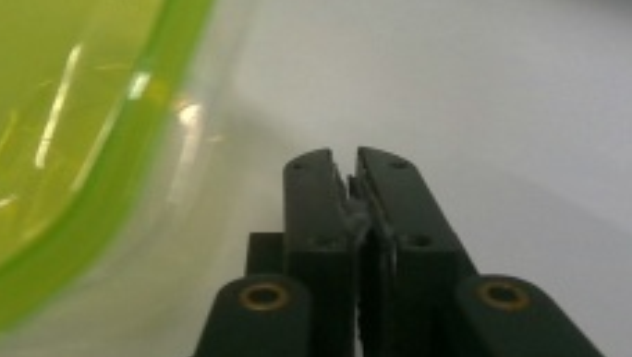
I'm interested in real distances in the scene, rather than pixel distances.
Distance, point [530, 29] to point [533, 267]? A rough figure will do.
55 millimeters

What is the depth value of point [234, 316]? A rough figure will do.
69 millimeters

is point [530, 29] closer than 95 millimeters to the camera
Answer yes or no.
no

